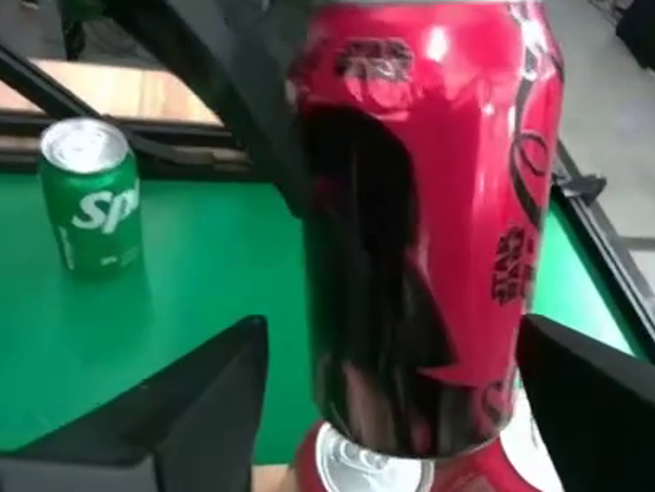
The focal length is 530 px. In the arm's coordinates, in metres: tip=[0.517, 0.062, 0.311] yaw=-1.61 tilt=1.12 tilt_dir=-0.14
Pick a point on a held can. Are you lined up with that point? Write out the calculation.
Held can: at (425, 208)
Where the gripper would land if lowered straight down: (373, 404)
Error right in the picture ≈ -0.001 m
Error up in the picture ≈ 0.019 m
Picture right, in the arm's axes = (cos(yaw), sin(yaw)) = (cos(-1.61), sin(-1.61)) = (-0.039, -0.999)
Picture up, in the arm's axes = (-sin(yaw), cos(yaw)) = (0.999, -0.039)
Move = error right · picture right + error up · picture up = -0.001 · (-0.039, -0.999) + 0.019 · (0.999, -0.039) = (0.019, 0.000) m
Goal = tip + move = (0.517, 0.062) + (0.019, 0.000) = (0.536, 0.062) m
Length of the move = √(0.019² + 0.000²) = 0.019 m
Lined up (within 0.02 m)? 0.019 < 0.02, so yes
